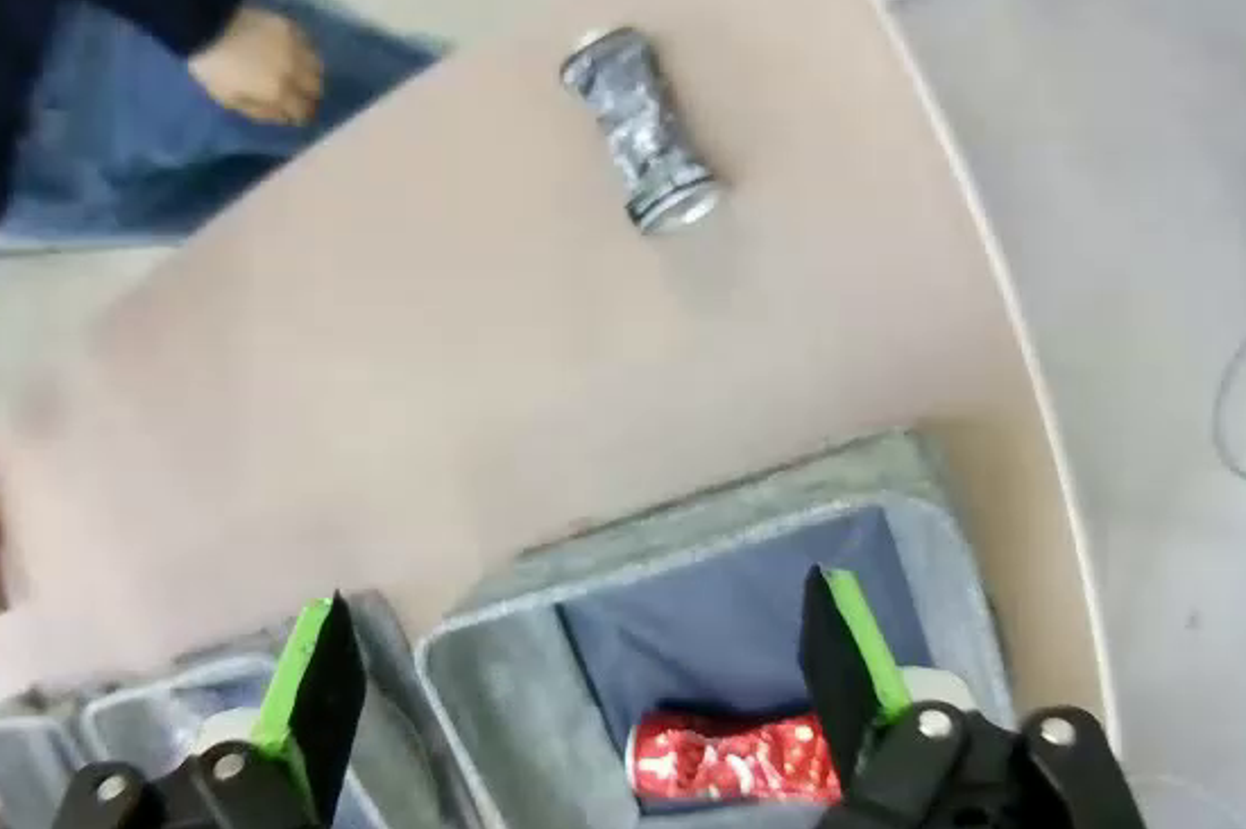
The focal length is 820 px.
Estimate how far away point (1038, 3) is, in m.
0.997
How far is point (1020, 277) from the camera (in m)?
1.075
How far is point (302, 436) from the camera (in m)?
0.578
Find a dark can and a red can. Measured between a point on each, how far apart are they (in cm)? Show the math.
Dark can: at (642, 132), depth ≈ 40.5 cm
Red can: at (737, 755), depth ≈ 41.4 cm
Offset across the image ≈ 33.4 cm
Depth offset = 41.4 - 40.5 = 0.9 cm
Total distance = √(offset across the image² + depth offset²) = √(33.4² + 0.9²) = 33.4 cm
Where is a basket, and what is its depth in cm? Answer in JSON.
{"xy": [710, 547], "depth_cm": 34.8}
